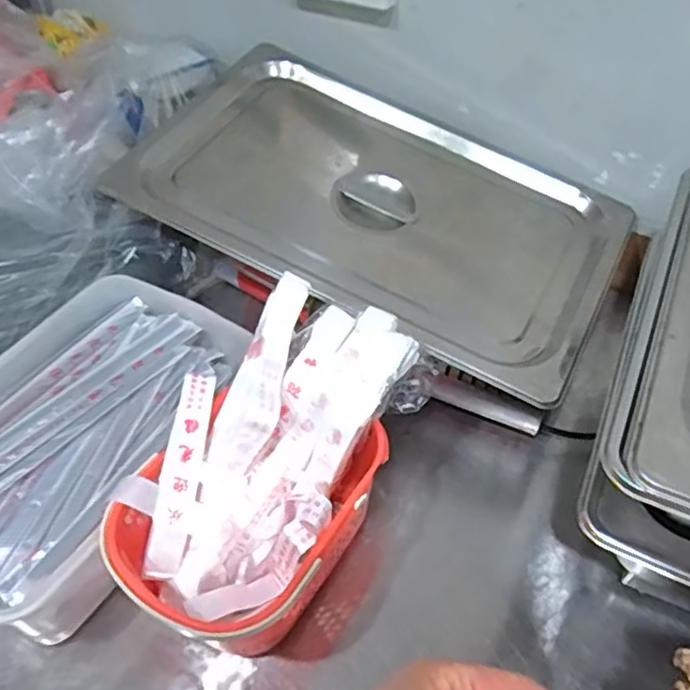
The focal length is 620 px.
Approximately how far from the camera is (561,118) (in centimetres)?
72.9

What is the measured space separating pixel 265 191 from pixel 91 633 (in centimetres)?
47.6

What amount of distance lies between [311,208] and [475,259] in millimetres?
190

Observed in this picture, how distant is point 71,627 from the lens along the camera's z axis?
52.1 centimetres

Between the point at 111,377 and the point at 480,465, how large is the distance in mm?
381

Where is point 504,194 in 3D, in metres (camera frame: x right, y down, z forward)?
(0.184, -0.173, 0.720)

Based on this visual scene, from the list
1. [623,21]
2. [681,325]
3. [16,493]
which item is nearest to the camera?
[681,325]

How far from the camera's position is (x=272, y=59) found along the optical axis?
82.0 cm

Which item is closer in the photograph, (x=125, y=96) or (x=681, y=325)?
(x=681, y=325)

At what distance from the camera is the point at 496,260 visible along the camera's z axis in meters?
0.681

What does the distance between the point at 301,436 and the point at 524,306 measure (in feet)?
0.911

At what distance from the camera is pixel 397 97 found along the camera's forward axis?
0.807 m

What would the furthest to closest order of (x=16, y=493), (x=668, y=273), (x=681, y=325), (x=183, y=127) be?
(x=183, y=127), (x=16, y=493), (x=668, y=273), (x=681, y=325)

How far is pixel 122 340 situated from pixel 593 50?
59.6 cm

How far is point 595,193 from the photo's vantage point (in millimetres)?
755

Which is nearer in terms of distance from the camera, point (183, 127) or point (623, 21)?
point (623, 21)

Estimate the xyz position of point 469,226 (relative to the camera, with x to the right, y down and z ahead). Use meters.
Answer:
(0.139, -0.132, 0.697)

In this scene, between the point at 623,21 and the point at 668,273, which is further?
the point at 623,21

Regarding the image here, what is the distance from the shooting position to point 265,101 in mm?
792

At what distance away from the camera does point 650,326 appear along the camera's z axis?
1.437 feet

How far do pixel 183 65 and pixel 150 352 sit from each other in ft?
1.441

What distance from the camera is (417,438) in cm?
65.9

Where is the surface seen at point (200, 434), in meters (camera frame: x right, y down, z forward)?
(-0.123, 0.076, 0.532)
